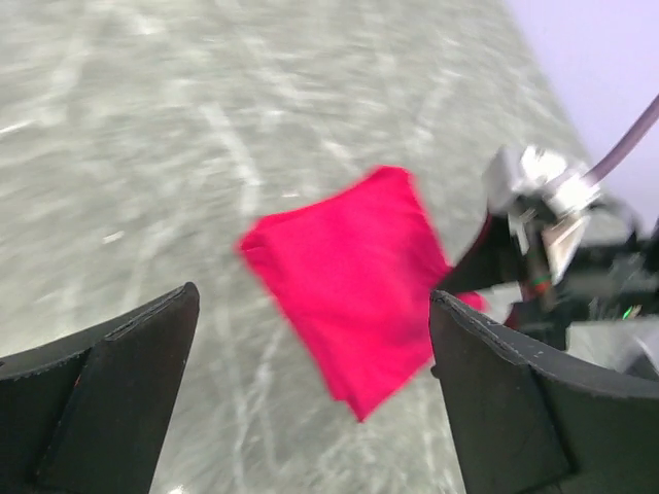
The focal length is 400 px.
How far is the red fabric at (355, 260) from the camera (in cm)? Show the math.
Actual span ≈ 20.8 cm
Edges: (319, 203), (423, 364)
Apparent span = √((423 - 319)² + (364 - 203)²) = 192 px
Distance from the camera = focal length · actual span / apparent span = 400 · 20.8 / 192 = 43.3 cm
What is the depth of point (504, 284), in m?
0.358
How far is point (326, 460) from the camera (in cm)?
37.7
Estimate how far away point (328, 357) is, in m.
0.393
